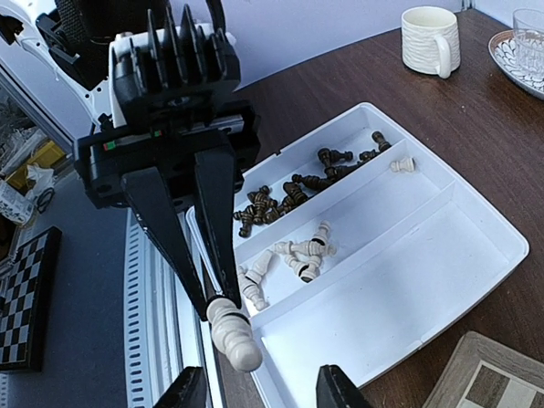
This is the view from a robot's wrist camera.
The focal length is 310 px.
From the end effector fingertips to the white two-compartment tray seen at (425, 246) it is 25.1 centimeters.
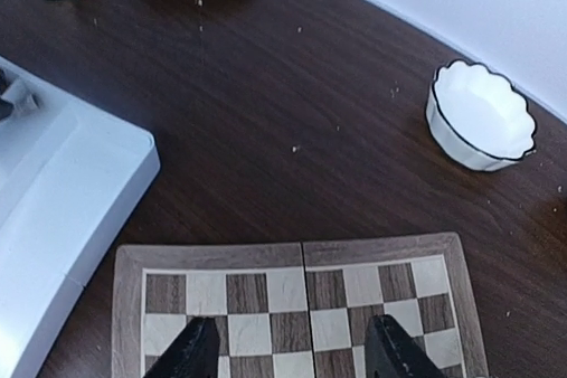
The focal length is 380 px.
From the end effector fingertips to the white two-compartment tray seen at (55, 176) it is 30.4 centimeters.
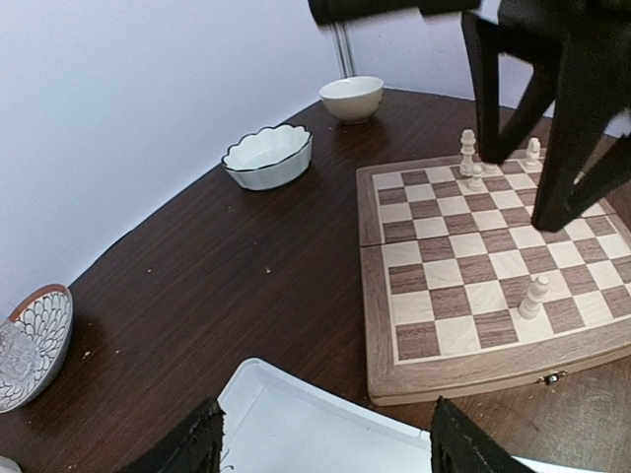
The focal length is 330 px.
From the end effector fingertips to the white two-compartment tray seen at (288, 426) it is 15.7 centimeters.
